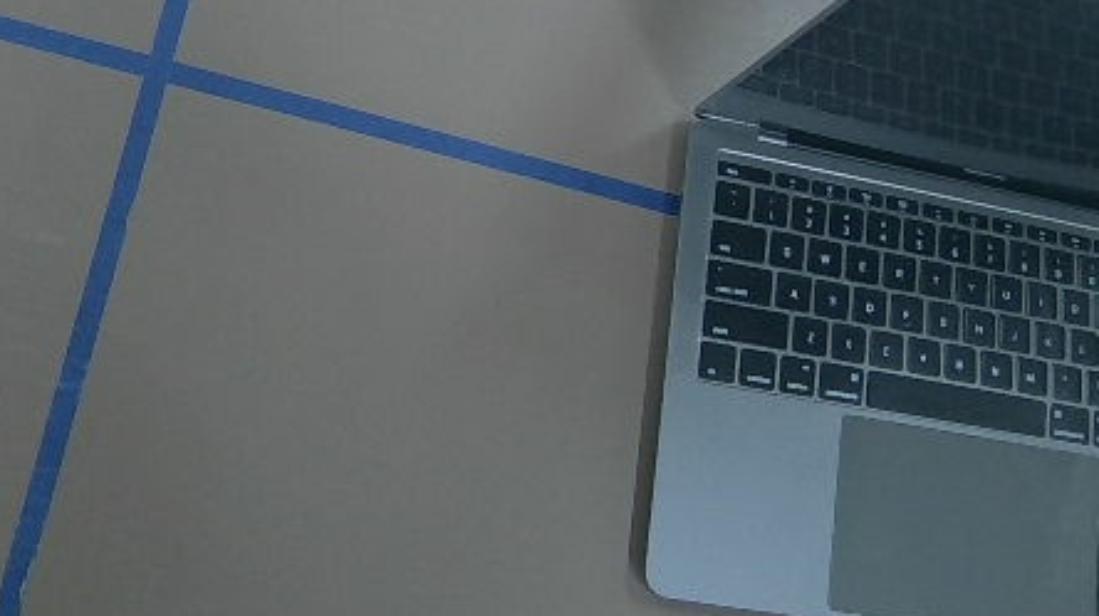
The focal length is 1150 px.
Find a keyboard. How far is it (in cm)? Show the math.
Position in the image: (867, 295)
Edges: (949, 421), (985, 211)
Apparent size = √((985 − 949)² + (421 − 211)²) = 213 px
Real size ≈ 10.4 cm
Depth = focal length × real size / apparent size = 1150 × 10.4 / 213 = 56.2 cm
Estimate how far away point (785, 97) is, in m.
0.502
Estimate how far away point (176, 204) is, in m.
0.483
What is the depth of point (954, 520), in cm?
52.3
